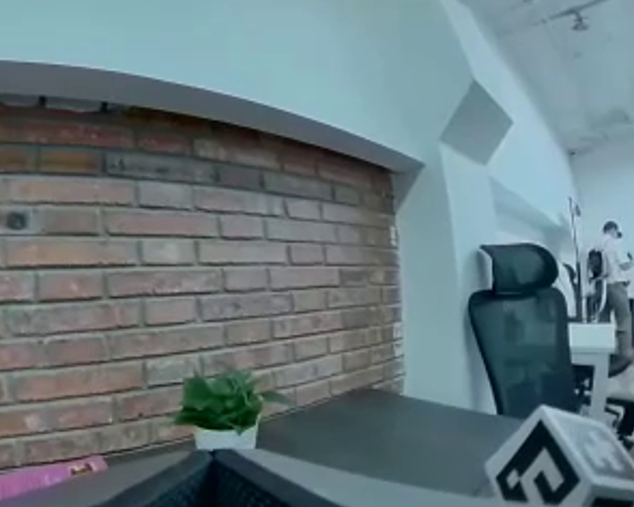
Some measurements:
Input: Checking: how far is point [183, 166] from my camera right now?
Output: 0.611 meters
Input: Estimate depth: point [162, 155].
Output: 0.580 meters
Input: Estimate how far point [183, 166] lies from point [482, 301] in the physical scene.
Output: 0.882 meters
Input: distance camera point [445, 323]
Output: 1.001 meters
